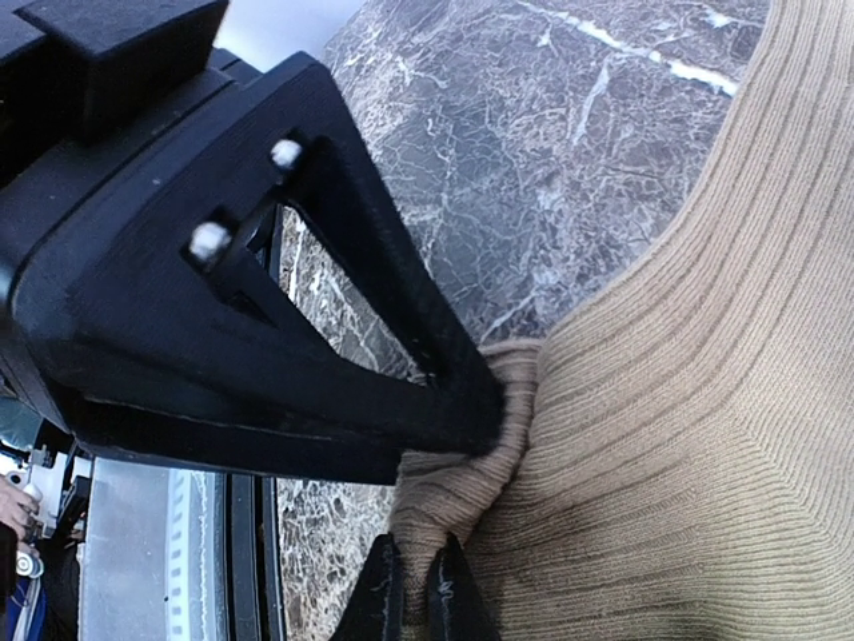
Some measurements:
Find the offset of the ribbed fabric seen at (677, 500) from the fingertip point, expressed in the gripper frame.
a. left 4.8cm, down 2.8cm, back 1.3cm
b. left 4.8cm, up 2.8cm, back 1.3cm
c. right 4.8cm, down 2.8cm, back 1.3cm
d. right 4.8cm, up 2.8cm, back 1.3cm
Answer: d. right 4.8cm, up 2.8cm, back 1.3cm
